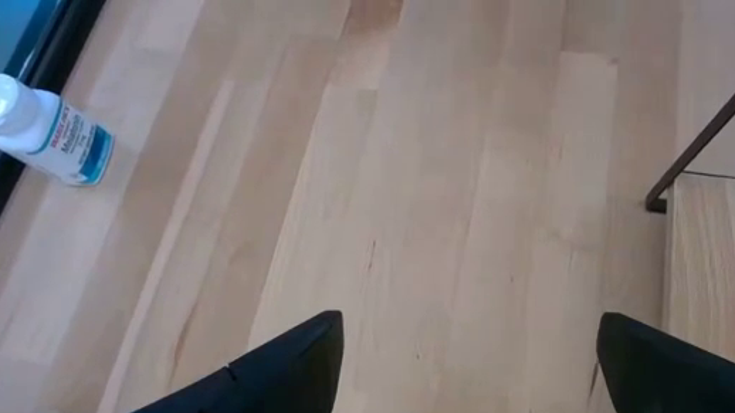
Is the white-capped bottle at pixel (41,129) within a radius of 200 mm around the gripper fingertips? Answer yes or no.
no
How big is the gap between the gripper tips and the white bottle cap at pixel (3,98)?
382 mm
